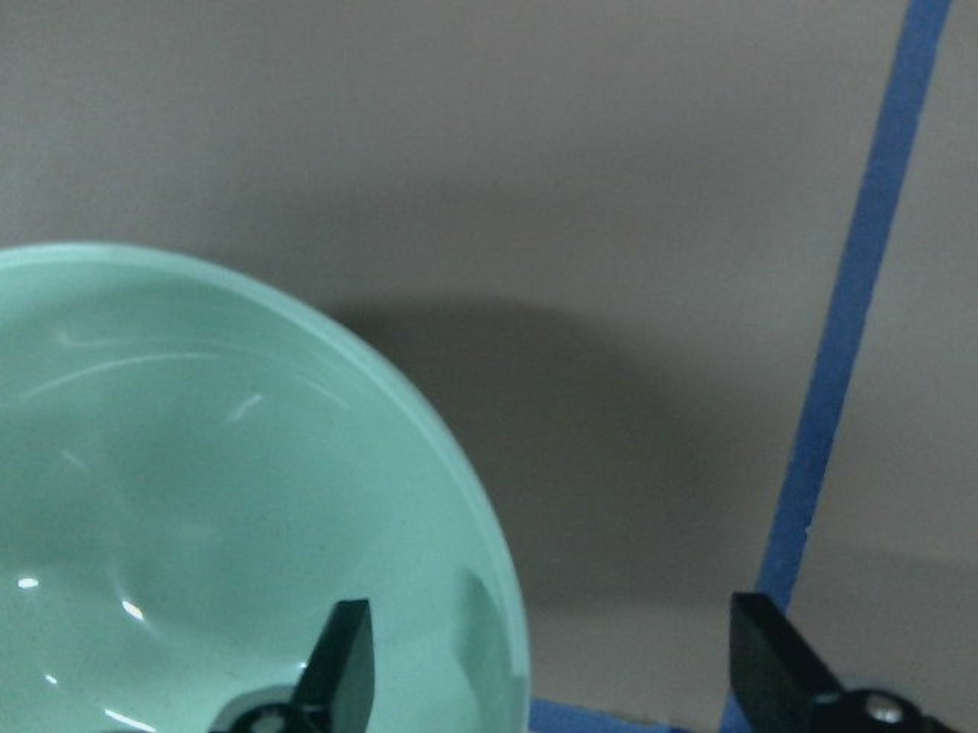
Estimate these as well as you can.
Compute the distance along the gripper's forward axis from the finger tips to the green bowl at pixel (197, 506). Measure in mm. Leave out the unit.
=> 30
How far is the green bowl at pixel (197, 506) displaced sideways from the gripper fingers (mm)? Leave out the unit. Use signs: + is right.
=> -91
